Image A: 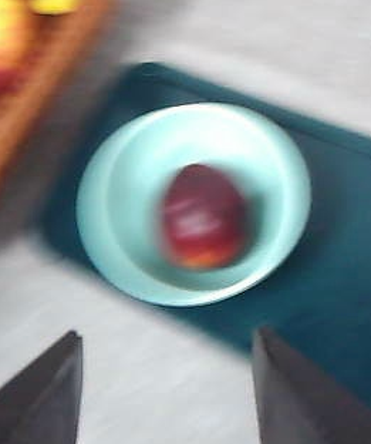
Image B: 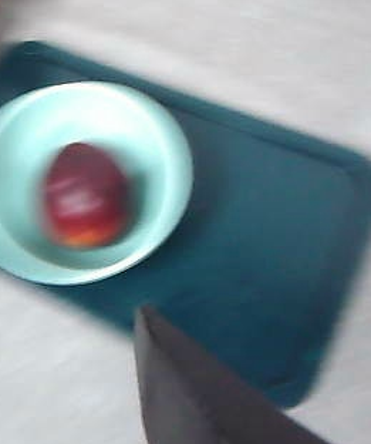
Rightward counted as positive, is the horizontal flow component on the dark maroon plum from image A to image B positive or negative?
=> negative
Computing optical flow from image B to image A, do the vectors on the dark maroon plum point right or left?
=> right
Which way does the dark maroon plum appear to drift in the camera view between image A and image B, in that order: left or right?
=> left
